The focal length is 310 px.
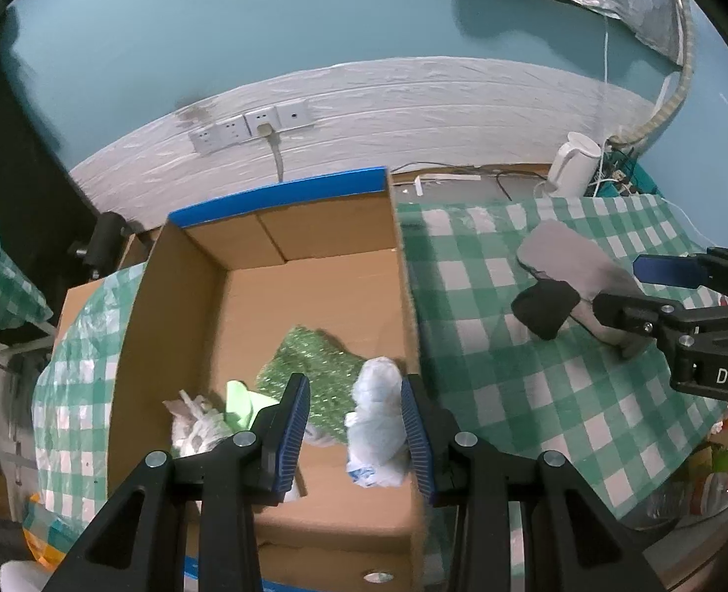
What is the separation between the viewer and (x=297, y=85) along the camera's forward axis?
600 millimetres

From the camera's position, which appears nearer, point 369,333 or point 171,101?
point 369,333

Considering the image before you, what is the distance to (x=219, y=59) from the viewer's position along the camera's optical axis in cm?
48.7

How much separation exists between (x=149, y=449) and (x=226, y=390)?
0.339 ft

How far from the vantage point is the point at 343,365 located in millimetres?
236

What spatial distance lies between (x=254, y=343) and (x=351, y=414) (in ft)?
0.459

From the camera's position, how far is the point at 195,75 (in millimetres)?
503

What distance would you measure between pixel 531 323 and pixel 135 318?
0.361 meters

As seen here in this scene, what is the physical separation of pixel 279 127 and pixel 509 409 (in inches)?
31.31

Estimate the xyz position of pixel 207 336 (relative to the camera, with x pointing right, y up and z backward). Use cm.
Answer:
(-17.2, -4.4, -30.2)

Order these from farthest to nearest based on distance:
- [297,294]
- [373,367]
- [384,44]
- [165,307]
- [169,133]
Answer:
[169,133] → [384,44] → [297,294] → [165,307] → [373,367]

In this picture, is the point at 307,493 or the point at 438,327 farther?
the point at 438,327

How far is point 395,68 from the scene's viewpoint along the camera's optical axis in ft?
1.929

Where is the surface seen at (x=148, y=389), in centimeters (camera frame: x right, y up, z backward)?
(-18.6, -8.0, -20.5)

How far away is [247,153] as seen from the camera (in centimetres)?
74.5

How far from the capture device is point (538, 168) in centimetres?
88.5

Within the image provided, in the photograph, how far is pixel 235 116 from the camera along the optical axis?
637 millimetres

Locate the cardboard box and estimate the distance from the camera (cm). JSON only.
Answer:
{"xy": [305, 236], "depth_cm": 29.5}
